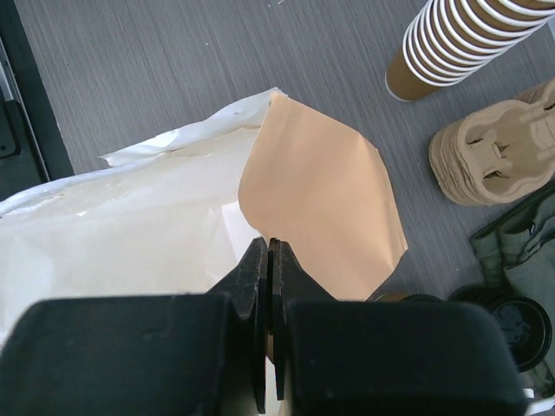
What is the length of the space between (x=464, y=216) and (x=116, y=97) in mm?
496

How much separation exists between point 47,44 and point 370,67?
0.431 metres

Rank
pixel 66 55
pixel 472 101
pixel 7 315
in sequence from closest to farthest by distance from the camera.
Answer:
pixel 7 315 → pixel 66 55 → pixel 472 101

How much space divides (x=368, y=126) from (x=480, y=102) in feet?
0.562

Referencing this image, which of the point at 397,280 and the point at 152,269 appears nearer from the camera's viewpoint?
the point at 152,269

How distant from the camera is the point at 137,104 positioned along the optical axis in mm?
443

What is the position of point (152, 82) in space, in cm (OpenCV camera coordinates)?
(-16.7, -16.5, 44.6)

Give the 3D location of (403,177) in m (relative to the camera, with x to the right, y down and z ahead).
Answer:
(0.171, -0.042, 0.465)

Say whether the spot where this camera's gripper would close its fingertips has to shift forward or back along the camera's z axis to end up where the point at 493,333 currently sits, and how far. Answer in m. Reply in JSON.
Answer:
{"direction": "back", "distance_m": 0.116}

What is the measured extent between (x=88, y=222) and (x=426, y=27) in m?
0.436

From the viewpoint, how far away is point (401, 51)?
15.22 inches

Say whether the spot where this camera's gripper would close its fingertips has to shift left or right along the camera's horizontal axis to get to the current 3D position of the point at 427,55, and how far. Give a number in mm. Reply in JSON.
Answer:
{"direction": "right", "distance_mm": 157}

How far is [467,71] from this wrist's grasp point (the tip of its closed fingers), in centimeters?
32.6

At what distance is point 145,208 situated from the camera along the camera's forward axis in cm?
41.8

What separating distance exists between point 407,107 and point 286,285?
1.468 feet

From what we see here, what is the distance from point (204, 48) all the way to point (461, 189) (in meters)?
0.371

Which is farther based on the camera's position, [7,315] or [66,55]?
[66,55]

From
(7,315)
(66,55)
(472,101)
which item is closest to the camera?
(7,315)

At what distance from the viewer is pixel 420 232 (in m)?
0.463

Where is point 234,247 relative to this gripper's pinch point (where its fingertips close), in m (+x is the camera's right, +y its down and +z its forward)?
(-0.052, 0.031, 0.270)

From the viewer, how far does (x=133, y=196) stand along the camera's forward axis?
0.415 meters

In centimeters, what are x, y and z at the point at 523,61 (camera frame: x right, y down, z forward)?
(35.4, -21.1, 48.7)

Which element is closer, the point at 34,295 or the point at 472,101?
the point at 34,295

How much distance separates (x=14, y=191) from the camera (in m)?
0.423

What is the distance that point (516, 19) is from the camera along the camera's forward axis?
258mm

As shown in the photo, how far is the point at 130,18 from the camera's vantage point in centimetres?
44.8

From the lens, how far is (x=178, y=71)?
44.9cm
